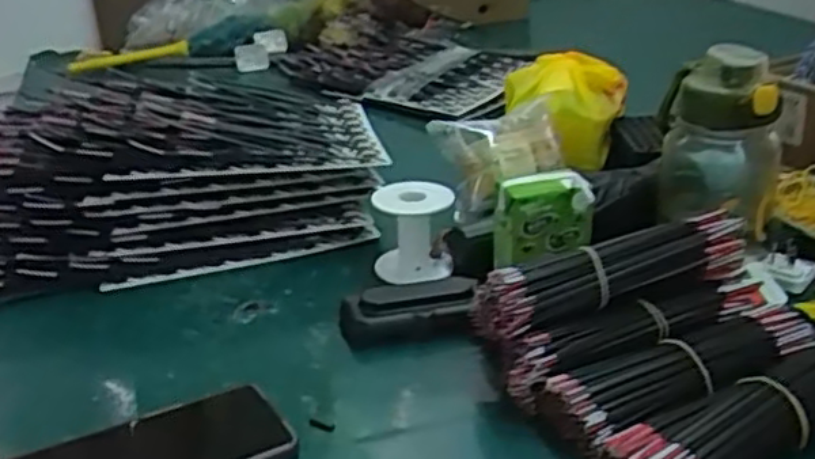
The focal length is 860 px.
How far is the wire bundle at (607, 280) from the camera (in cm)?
55.6
